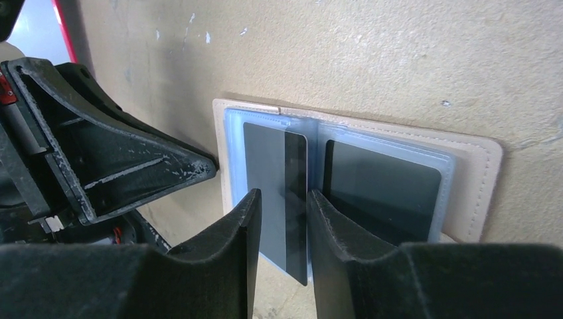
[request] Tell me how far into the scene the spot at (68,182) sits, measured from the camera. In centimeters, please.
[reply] about 16.8 centimeters
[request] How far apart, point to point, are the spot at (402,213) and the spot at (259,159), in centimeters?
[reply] about 8.4 centimeters
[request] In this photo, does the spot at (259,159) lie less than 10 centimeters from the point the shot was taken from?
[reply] nope
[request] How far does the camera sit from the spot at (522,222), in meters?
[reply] about 0.099 meters
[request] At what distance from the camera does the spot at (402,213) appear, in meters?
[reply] about 0.123 meters
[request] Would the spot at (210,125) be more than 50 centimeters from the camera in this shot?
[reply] nope
